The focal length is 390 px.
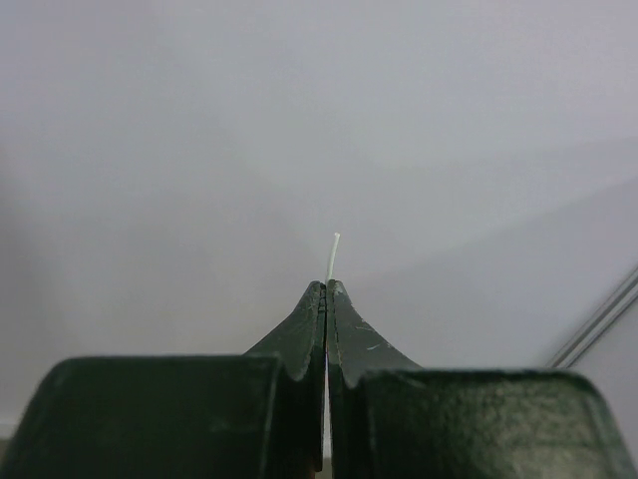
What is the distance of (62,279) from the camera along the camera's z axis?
52.5cm

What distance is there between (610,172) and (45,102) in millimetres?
777

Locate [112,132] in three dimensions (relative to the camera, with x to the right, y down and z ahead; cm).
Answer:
(-24.3, -12.3, 44.2)

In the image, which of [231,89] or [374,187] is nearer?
[231,89]

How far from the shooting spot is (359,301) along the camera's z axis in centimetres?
65.6

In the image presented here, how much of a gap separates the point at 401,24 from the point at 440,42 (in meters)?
0.053

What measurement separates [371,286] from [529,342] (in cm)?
41.5

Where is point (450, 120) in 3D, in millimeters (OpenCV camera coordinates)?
(166, -158, 511)

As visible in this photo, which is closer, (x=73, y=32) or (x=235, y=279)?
(x=73, y=32)

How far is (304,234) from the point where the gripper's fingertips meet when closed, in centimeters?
42.0

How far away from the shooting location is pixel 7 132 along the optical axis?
42.1 cm

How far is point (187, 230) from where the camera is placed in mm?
526

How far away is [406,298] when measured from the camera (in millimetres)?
675

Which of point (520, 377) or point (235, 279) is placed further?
point (235, 279)

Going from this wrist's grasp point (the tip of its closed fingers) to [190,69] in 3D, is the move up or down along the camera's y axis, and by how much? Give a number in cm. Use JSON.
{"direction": "up", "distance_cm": 20.7}

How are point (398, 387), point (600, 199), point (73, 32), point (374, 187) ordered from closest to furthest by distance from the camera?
point (398, 387)
point (73, 32)
point (374, 187)
point (600, 199)

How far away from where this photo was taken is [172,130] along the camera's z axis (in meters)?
0.454

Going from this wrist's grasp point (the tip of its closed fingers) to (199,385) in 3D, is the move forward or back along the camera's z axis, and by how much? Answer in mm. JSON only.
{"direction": "back", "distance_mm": 116}

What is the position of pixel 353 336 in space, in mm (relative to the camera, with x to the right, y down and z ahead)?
(7, 22, 90)

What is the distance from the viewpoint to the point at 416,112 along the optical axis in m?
0.497

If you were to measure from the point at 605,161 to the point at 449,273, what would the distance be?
29.2 cm

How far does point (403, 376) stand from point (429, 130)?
1.713ft

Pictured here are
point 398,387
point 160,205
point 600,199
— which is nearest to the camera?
point 398,387

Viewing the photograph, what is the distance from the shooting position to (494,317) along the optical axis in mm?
743

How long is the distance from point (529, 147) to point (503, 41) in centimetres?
16.0

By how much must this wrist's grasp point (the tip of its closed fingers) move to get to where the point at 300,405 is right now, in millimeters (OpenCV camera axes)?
(-4, 1, -101)

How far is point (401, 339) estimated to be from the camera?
0.730m
